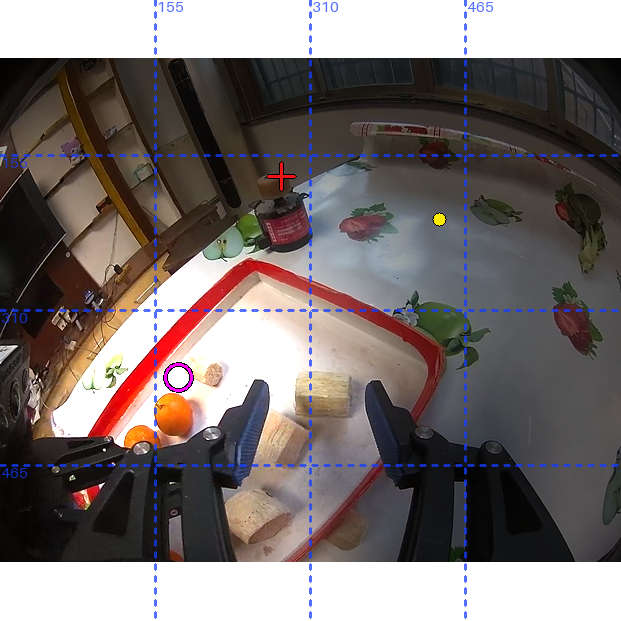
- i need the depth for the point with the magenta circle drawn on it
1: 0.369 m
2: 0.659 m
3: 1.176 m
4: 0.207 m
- 4: 0.207 m
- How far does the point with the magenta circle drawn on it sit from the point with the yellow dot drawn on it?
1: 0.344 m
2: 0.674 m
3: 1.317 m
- 1: 0.344 m
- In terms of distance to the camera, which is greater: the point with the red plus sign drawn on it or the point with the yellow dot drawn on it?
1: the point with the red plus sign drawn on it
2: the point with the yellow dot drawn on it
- 2: the point with the yellow dot drawn on it
